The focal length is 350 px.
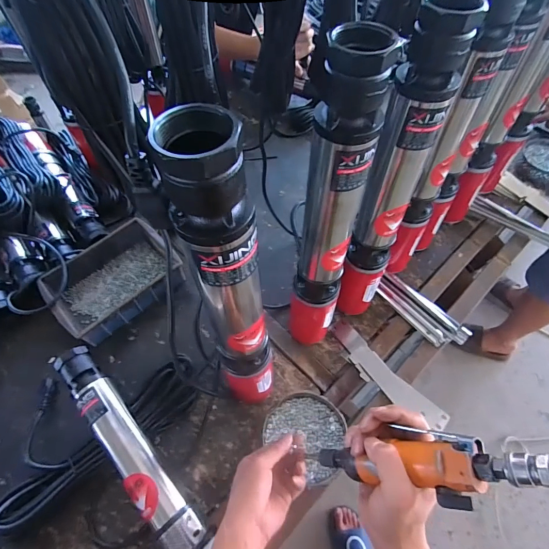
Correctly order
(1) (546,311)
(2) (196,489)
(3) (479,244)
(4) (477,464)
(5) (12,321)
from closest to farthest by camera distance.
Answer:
(4) (477,464) < (2) (196,489) < (5) (12,321) < (3) (479,244) < (1) (546,311)

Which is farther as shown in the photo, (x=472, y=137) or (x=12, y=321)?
(x=12, y=321)

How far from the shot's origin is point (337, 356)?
0.682 meters

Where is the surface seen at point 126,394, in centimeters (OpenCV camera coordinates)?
(-27.4, 22.3, 64.0)

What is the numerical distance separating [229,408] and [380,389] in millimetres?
278

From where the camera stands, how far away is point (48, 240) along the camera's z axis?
0.766 metres

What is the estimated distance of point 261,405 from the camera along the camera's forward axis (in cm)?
62.6

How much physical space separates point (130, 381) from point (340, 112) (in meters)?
0.596

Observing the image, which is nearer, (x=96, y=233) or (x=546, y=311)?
(x=96, y=233)

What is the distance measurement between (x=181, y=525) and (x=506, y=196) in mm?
1016

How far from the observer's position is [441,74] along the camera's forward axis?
0.331m

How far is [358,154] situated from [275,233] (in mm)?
532

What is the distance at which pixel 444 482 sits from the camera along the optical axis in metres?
0.283

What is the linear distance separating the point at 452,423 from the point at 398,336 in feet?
2.896

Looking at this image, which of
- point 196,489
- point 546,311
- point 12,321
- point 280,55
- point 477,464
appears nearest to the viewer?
point 477,464

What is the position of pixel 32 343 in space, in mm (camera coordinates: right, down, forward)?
(-491, 140, 702)

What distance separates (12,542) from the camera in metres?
0.508

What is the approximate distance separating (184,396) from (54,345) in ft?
1.006

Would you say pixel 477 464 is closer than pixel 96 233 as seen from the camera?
Yes

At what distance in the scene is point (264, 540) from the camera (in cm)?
39.9

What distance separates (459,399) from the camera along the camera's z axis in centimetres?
133.3

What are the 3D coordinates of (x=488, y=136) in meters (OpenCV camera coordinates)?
(0.416, -0.267, 0.671)

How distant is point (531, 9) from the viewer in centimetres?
43.2
